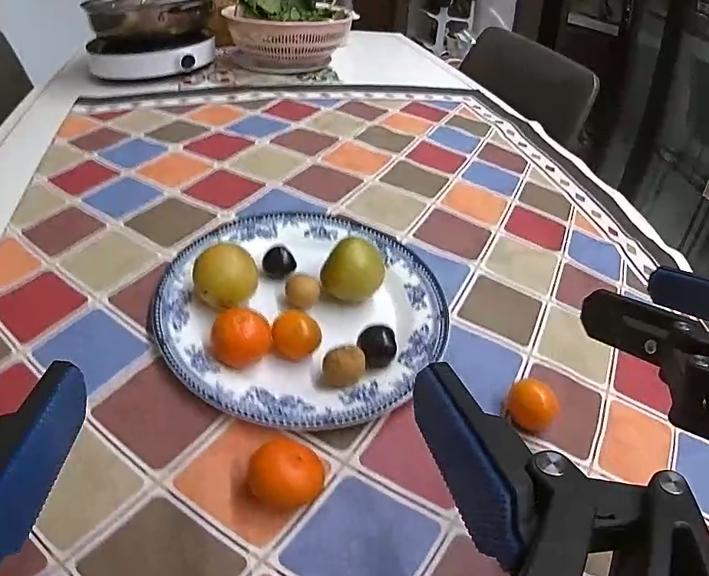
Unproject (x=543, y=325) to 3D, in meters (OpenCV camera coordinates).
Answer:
(0.162, 0.034, 0.379)

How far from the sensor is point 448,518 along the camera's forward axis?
0.25 m

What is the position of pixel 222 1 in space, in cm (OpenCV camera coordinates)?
(-23.3, -55.1, 76.3)

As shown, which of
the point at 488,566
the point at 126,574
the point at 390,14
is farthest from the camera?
the point at 390,14

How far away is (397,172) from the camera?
21.25 inches

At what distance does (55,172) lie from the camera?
1.513 ft

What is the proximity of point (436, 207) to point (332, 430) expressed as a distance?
28.6 cm

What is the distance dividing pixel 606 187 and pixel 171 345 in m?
0.60

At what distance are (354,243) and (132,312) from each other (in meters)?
0.17

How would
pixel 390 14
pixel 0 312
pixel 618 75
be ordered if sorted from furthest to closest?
pixel 390 14, pixel 618 75, pixel 0 312

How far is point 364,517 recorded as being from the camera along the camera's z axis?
244 millimetres

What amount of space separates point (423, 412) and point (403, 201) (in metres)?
0.39

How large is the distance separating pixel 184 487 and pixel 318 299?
0.18m

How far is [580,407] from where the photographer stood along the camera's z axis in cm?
31.9

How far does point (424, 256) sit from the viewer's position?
1.404 feet

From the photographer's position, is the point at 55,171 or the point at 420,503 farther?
the point at 55,171

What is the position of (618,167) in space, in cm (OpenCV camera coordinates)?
(102.6, -41.0, 154.9)

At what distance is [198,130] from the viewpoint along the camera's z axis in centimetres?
57.4

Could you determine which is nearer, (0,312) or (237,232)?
(0,312)

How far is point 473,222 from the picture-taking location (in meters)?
0.48

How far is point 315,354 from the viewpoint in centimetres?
32.4

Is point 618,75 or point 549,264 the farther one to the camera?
point 618,75

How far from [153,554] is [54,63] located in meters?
2.04
